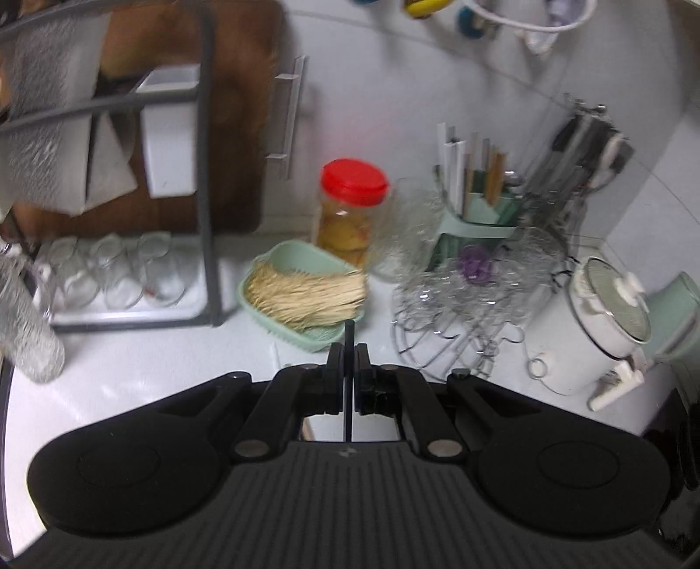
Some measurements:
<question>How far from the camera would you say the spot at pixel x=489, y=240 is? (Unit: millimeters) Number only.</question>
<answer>494</answer>
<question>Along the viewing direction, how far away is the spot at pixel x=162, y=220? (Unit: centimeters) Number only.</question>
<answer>34.9</answer>
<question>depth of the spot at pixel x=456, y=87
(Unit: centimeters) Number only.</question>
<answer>40.0</answer>
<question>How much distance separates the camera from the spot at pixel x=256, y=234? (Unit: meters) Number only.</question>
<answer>0.520</answer>
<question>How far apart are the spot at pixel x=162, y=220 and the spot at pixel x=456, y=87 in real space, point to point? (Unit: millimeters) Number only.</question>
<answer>437</answer>
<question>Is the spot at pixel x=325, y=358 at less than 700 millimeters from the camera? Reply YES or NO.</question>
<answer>YES.</answer>
